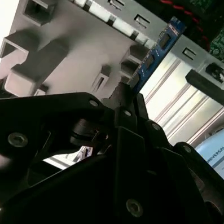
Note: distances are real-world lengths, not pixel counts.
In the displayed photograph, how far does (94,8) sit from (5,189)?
302 millimetres

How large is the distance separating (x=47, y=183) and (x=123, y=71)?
26.3cm

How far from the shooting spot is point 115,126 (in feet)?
0.358

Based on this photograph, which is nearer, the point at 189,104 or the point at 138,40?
the point at 138,40

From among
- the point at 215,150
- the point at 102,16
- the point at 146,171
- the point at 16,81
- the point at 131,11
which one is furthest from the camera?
the point at 215,150

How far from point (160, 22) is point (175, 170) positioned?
0.113 meters

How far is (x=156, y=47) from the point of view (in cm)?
15.1

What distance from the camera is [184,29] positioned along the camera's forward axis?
0.138m

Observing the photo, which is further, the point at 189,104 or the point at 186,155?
the point at 189,104

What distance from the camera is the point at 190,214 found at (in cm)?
7.2

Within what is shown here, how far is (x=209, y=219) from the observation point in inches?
2.93

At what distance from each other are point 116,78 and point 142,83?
0.680ft

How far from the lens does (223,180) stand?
11.0 centimetres

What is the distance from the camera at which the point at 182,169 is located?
9.3 cm

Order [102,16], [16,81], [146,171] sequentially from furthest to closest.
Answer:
[102,16], [16,81], [146,171]

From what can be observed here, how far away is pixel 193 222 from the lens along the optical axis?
0.070 metres

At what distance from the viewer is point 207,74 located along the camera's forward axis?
7.02 inches

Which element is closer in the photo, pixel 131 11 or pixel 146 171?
pixel 146 171

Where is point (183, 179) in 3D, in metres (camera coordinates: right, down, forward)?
(0.028, 0.026, 0.087)

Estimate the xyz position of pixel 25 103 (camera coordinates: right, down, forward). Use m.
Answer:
(-0.036, -0.003, 0.092)

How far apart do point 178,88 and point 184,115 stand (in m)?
0.055

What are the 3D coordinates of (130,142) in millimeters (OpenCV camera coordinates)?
(8, 13, 95)
